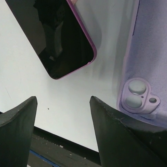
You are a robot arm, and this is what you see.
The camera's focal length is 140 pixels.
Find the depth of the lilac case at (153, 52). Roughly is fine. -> ~12 cm
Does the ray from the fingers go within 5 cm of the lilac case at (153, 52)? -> no
